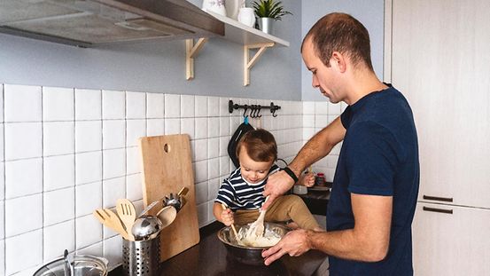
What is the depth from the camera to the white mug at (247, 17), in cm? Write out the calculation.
Edge pixels: (248, 7), (248, 26)
True span across the view ≈ 8.5 cm
Span in pixels = 26 − 7 = 19 px
Focal length ≈ 400 px
Depth = focal length × true span / span in pixels = 400 × 8.5 / 19 = 178.9 cm
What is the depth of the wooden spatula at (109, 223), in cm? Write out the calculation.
Edge pixels: (94, 211), (129, 238)
True span across the view ≈ 13.5 cm
Span in pixels = √((129 − 94)² + (238 − 211)²) = 44 px
Depth = focal length × true span / span in pixels = 400 × 13.5 / 44 = 122.7 cm
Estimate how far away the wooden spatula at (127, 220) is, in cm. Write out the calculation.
Edge pixels: (117, 202), (133, 239)
True span across the view ≈ 12.5 cm
Span in pixels = √((133 − 117)² + (239 − 202)²) = 40 px
Depth = focal length × true span / span in pixels = 400 × 12.5 / 40 = 125.0 cm
